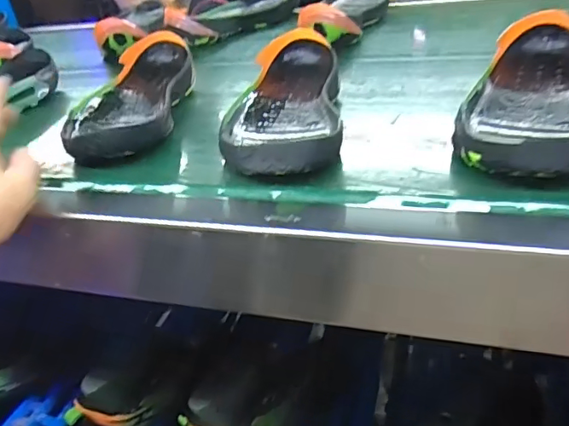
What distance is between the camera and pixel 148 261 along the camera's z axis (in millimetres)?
1039

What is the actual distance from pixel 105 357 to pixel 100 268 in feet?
1.037

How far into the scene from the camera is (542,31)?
49.8cm

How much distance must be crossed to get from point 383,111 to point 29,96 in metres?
0.450

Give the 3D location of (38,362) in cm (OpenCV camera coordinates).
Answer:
(-37.8, 23.0, 78.3)

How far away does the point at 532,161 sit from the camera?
30.5cm

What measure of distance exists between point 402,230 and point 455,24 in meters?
0.475

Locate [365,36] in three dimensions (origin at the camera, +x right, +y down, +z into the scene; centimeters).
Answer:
(11.8, -25.7, 74.0)

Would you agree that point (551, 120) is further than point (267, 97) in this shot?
No

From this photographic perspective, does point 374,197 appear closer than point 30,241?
Yes

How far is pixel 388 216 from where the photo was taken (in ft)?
1.359

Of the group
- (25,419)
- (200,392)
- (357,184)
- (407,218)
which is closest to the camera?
(357,184)

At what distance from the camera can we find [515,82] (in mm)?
453

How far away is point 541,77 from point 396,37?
29.9 cm

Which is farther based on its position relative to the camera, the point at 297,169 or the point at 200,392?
the point at 200,392

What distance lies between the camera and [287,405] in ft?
2.162

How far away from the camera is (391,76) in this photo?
0.577 metres

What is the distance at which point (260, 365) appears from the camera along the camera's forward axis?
635 mm

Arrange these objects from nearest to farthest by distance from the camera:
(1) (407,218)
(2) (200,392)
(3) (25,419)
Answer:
(1) (407,218)
(2) (200,392)
(3) (25,419)

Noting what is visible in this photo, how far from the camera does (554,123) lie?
389 millimetres

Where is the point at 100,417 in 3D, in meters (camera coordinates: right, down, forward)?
(-0.232, 0.257, 0.640)

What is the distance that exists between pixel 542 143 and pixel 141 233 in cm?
83.5

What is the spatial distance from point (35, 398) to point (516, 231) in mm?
746
